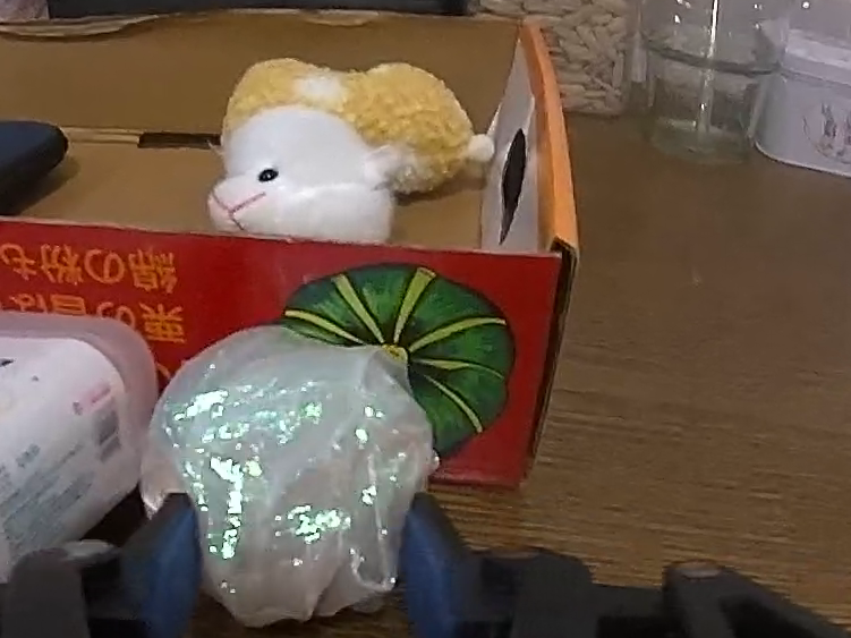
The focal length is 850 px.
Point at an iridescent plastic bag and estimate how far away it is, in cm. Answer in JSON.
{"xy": [301, 454], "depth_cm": 13.2}
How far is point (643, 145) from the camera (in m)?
0.43
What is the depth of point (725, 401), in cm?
24.5
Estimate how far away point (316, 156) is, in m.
0.29
